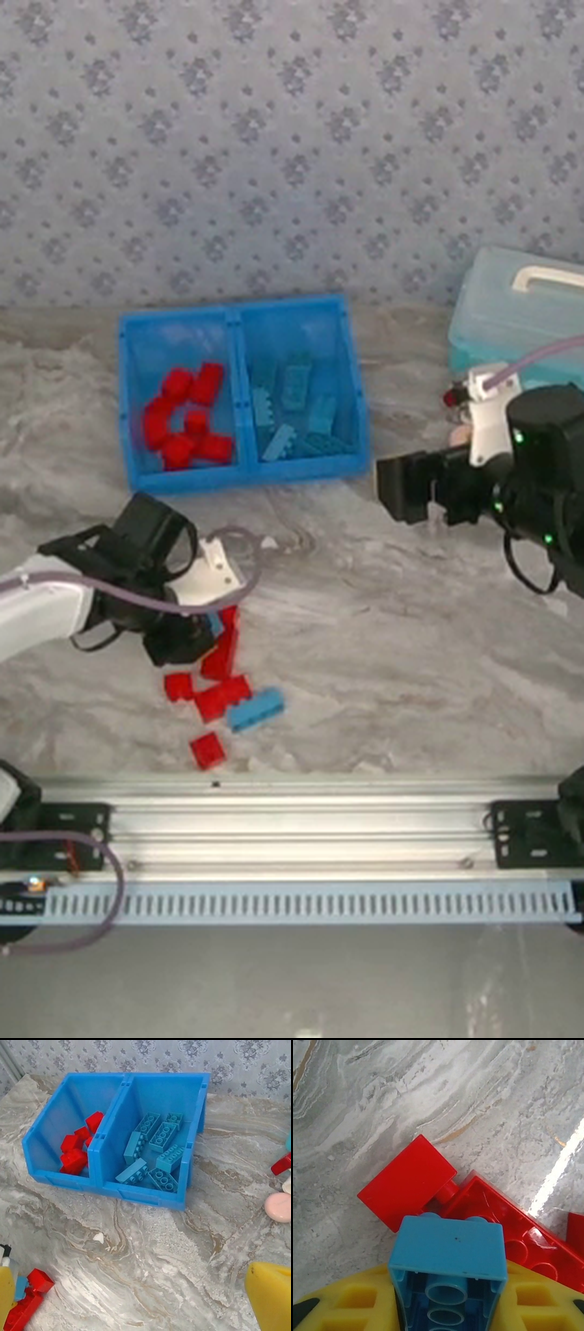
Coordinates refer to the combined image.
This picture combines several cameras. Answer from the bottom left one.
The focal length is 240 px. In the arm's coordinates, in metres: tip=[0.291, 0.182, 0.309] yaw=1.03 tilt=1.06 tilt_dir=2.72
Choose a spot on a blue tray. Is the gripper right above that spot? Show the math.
Blue tray: pixel (47, 1131)
Going straight down, the gripper lands at: (174, 1327)
Error right in the image ≈ -0.209 m
Error up in the image ≈ 0.348 m
Image right, in the arm's axes = (cos(yaw), sin(yaw)) = (cos(1.03), sin(1.03)) = (0.515, 0.857)
Image up, in the arm's axes = (-sin(yaw), cos(yaw)) = (-0.857, 0.515)
Move = error right × image right + error up × image up = -0.209 × (0.515, 0.857) + 0.348 × (-0.857, 0.515) = (-0.406, 0.000) m
Target = tip + move = (0.291, 0.182) + (-0.406, 0.000) = (-0.115, 0.182) m
Distance to move = √((-0.406)² + 0.000²) = 0.406 m
Lined up (within 0.02 m)? 0.406 ≥ 0.02, so no
